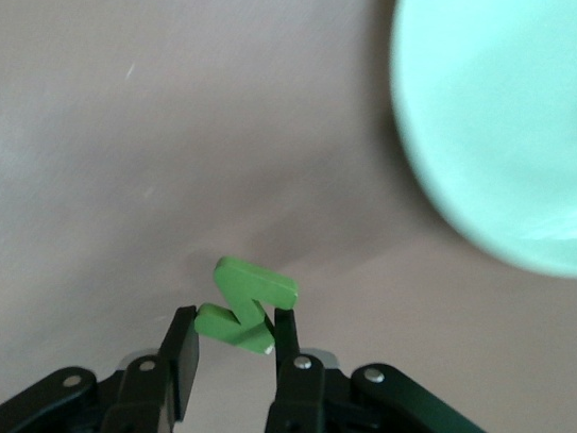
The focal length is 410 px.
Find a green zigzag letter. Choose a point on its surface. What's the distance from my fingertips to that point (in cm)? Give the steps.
Where the fingertips would meet: pixel (234, 329), depth ≈ 16.4 cm
Green zigzag letter: pixel (243, 305), depth ≈ 14.5 cm
Ahead = object depth - fingertip depth = 14.5 - 16.4 = -1.9 cm
Right of the fingertips ≈ 0.4 cm
Down from the fingertips ≈ -1.5 cm
Distance = sqrt(ahead^2 + right^2 + down^2) = sqrt((-1.9)^2 + 0.4^2 + (-1.5)^2) = 2.5 cm
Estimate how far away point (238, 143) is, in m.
0.179
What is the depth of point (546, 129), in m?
0.180
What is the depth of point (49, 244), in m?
0.188
